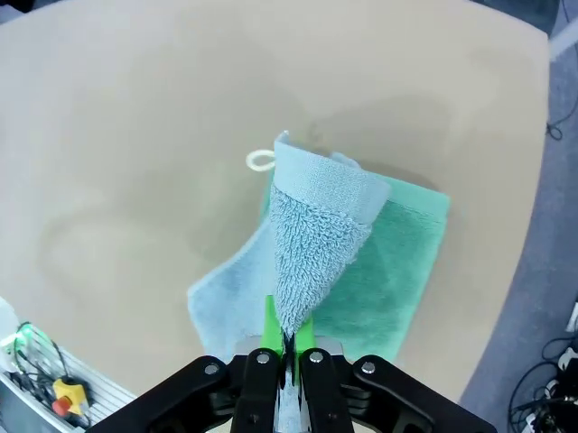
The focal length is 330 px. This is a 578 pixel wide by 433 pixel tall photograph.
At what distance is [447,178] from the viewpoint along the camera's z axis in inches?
11.42

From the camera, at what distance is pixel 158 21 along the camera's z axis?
1.133ft

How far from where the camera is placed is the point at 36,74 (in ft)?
1.338

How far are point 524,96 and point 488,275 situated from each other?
7.63 inches

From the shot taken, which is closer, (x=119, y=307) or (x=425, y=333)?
(x=425, y=333)

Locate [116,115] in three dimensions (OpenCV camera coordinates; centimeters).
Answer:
(-22.6, -13.9, 36.7)

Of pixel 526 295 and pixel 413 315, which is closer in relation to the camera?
pixel 413 315

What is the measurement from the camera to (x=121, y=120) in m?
0.365

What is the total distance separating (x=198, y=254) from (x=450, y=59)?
0.343m

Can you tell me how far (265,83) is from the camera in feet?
1.055

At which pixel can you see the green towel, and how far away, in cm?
[402, 261], 27.9 cm

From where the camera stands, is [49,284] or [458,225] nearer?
[458,225]

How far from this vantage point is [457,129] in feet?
0.930

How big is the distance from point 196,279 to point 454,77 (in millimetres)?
353

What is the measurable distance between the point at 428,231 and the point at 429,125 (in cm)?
10.5

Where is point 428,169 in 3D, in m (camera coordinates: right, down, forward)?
(0.133, -0.052, 0.294)

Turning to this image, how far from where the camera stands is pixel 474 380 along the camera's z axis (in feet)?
3.720

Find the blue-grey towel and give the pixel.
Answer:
(308, 225)

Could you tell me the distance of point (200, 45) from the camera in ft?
1.097
